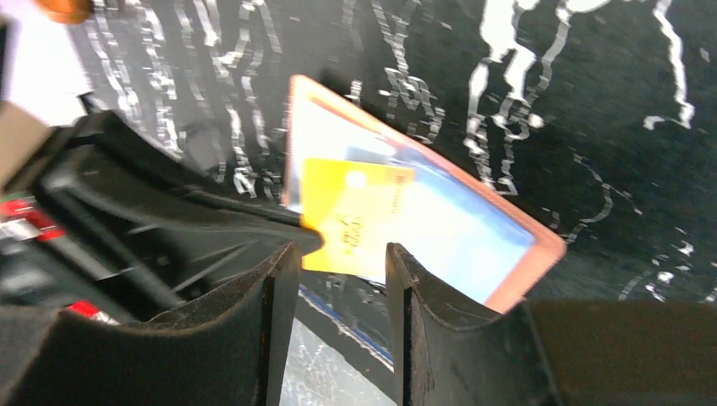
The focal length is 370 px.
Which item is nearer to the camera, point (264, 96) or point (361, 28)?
point (361, 28)

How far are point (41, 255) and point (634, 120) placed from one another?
21.9 centimetres

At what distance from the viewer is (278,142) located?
261mm

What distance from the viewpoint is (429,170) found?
171mm

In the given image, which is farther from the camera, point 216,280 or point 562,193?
point 216,280

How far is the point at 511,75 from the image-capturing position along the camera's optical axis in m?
0.136

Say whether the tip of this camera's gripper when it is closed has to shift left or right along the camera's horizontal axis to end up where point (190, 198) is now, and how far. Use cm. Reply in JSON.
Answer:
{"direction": "left", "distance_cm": 7.5}

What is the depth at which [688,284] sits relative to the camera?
0.418ft

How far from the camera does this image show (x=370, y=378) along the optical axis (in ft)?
1.088

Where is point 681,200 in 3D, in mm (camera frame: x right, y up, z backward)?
(105, 2, -118)

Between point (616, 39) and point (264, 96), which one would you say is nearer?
point (616, 39)

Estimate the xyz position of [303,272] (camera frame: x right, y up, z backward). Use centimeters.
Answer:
(-5.0, -6.0, -33.2)

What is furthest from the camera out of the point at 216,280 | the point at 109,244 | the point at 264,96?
the point at 264,96

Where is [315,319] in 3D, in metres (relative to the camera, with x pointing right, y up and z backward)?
(-0.042, -0.108, -0.351)

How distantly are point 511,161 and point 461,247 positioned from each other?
49 mm

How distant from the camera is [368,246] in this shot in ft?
0.679

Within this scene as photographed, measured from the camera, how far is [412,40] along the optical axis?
0.156 meters

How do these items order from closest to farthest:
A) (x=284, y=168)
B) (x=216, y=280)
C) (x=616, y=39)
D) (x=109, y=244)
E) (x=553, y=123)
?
1. (x=616, y=39)
2. (x=553, y=123)
3. (x=109, y=244)
4. (x=216, y=280)
5. (x=284, y=168)

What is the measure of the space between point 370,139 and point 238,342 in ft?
0.422

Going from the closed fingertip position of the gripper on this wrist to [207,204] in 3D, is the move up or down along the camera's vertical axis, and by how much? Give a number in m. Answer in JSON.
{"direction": "up", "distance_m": 0.019}

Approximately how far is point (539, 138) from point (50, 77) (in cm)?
66.0

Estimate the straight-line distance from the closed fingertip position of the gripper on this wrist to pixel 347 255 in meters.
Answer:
0.063

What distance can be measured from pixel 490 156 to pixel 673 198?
0.063 meters

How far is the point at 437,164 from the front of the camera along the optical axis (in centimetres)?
17.2

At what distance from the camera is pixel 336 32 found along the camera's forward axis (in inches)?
7.16

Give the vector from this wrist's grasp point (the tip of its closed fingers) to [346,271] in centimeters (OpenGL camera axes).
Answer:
(0.0, -2.1, -6.9)

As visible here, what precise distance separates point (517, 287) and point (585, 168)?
0.208 ft
